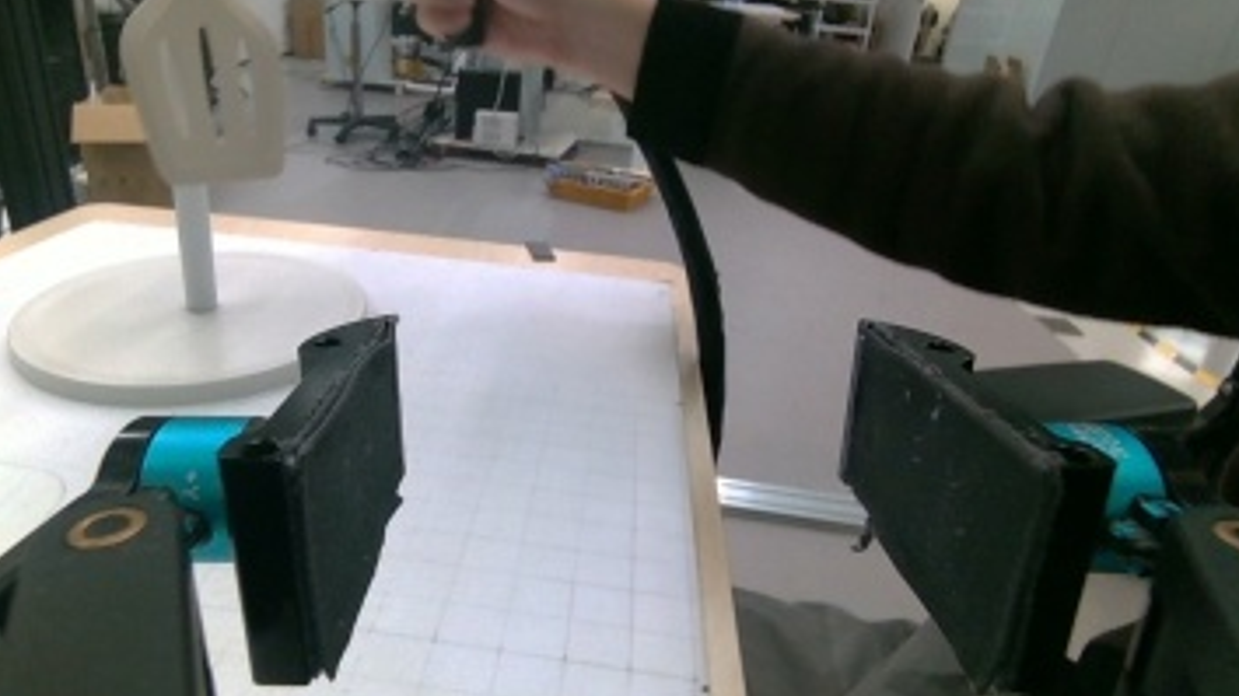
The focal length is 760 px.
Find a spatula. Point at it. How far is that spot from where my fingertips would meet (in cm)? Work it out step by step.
Where the fingertips would meet: at (614, 386), depth ≈ 11.4 cm
Spatula: at (201, 64), depth ≈ 41.0 cm
Ahead = object depth − fingertip depth = 41.0 − 11.4 = 29.6 cm
Right of the fingertips ≈ -19.9 cm
Down from the fingertips ≈ -15.5 cm
Distance = √(ahead² + right² + down²) = √(29.6² + (-19.9)² + (-15.5)²) = 38.9 cm
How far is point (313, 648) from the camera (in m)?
0.073
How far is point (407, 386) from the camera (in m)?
0.442
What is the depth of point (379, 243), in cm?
67.0
